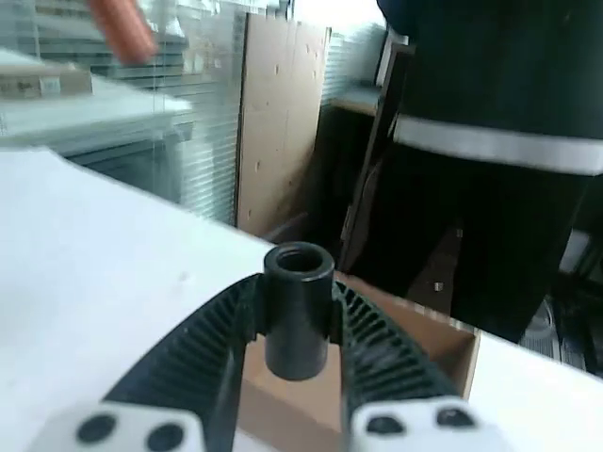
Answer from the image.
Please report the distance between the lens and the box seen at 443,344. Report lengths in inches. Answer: 14.4 in
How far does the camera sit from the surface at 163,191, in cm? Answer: 97.0 cm
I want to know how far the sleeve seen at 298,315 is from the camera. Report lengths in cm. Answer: 12.2 cm
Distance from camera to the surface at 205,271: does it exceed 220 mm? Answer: yes
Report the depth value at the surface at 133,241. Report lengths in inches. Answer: 18.7 in
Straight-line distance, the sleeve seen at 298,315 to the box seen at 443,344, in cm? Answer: 28.1 cm
